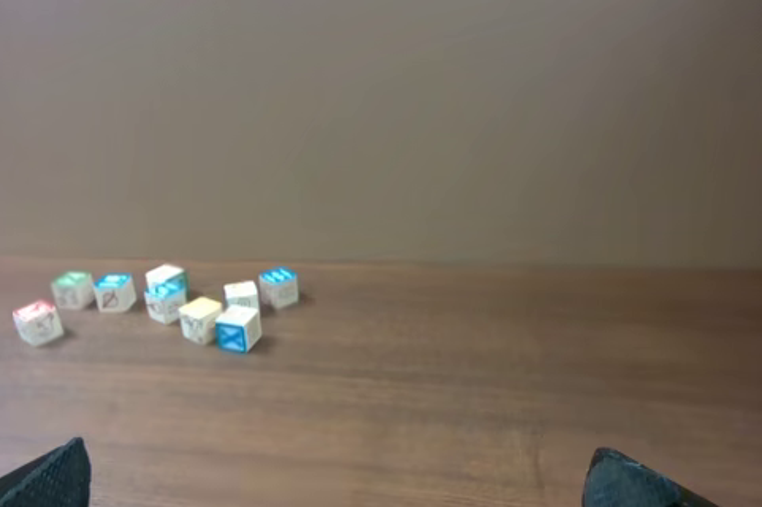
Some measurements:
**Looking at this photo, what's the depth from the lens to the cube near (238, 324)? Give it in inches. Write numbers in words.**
Eighteen inches.

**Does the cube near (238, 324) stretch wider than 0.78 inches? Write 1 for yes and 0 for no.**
1

